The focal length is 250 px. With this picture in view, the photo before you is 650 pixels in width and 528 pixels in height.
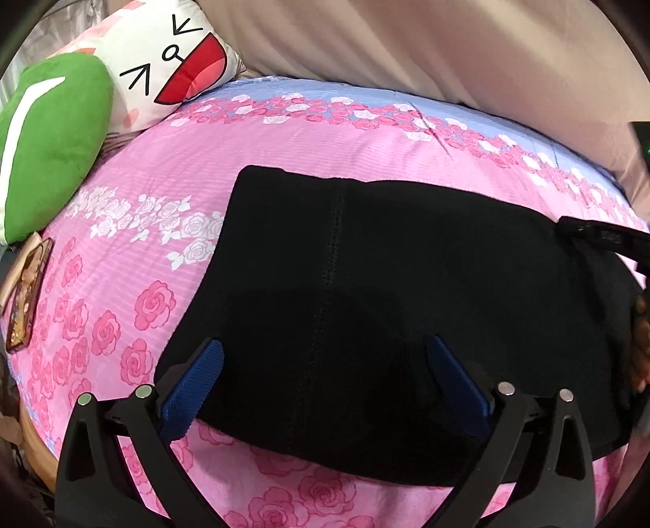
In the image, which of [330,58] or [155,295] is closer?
[155,295]

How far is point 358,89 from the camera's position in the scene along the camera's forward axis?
1.300ft

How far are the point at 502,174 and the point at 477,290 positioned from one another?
0.705ft

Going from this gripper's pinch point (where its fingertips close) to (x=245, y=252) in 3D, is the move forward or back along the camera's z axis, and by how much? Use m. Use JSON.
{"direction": "forward", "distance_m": 0.022}

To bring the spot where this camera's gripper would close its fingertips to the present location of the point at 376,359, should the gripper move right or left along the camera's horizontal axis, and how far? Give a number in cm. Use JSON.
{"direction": "right", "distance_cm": 2.6}

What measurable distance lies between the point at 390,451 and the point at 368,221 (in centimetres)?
13.6

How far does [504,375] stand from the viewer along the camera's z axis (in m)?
0.104

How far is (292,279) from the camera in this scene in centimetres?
14.2

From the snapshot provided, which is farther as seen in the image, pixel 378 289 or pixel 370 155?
pixel 370 155

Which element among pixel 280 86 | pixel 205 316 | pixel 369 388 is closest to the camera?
pixel 369 388

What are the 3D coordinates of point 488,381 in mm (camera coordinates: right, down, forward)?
(60, 43, 69)

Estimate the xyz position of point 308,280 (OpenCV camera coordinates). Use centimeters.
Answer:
(-0.8, 1.0, 14.1)

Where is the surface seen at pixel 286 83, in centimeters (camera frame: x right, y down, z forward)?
(-7.9, -37.5, 41.8)

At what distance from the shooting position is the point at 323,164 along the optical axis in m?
0.235

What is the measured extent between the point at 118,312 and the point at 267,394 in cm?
13.5

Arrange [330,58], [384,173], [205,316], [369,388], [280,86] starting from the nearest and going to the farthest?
1. [369,388]
2. [205,316]
3. [384,173]
4. [330,58]
5. [280,86]

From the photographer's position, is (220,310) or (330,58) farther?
(330,58)

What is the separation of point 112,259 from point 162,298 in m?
0.086

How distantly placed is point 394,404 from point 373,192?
0.140 m

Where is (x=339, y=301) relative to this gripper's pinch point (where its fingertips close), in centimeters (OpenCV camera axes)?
(0.9, -1.4, 0.3)

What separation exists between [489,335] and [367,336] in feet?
0.245

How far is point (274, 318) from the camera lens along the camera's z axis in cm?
13.0

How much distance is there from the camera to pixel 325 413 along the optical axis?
0.103 metres

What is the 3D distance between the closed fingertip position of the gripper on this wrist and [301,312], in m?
0.015

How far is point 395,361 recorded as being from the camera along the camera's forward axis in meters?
0.115

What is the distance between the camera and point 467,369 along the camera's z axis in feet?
0.258

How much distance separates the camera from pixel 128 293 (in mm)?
150
